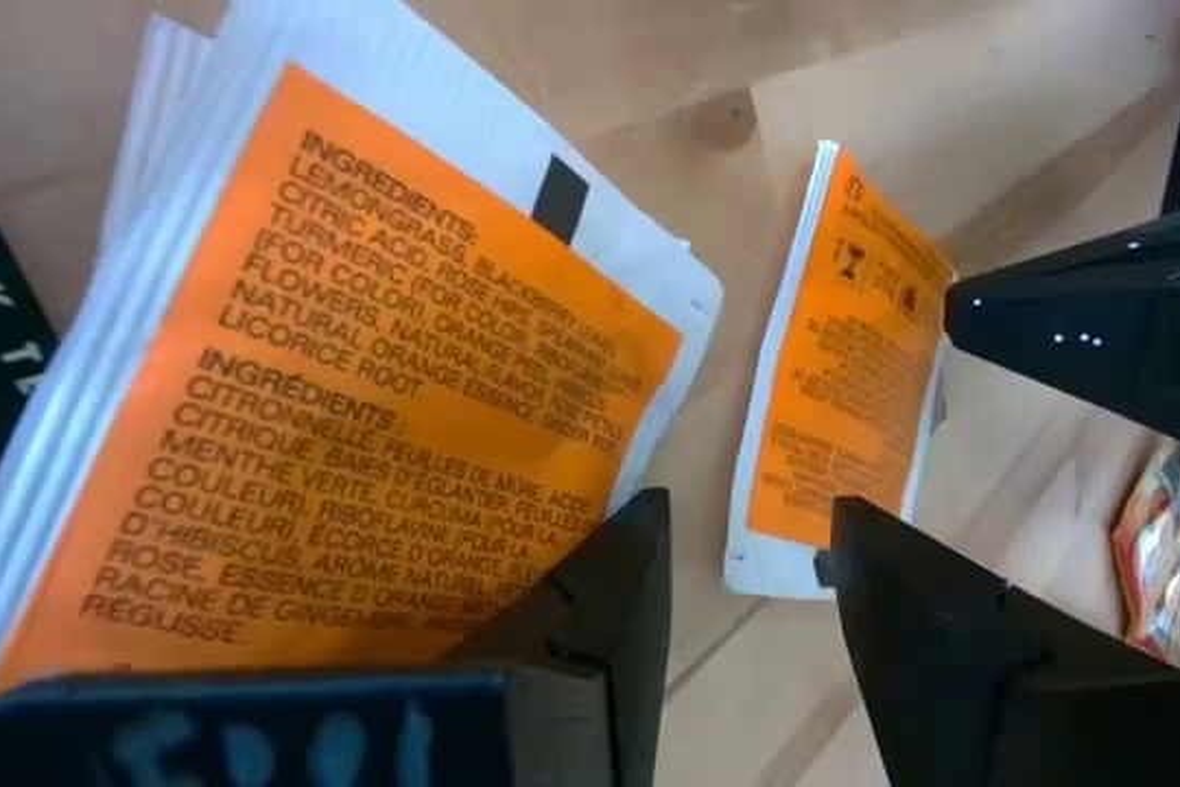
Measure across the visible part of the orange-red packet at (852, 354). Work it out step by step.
Actual size ≈ 8.2 cm
Edge pixels: (801, 596), (885, 200)
Size in pixels = √((885 − 801)² + (596 − 200)²) = 405 px
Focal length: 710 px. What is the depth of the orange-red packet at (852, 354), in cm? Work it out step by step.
Depth = focal length × actual size / size in pixels = 710 × 8.2 / 405 = 14.4 cm
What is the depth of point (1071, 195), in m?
0.220
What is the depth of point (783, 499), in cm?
13.2
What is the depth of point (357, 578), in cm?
7.2
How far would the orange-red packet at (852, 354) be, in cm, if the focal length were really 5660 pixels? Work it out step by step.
Depth = focal length × actual size / size in pixels = 5660 × 8.2 / 405 = 114.6 cm
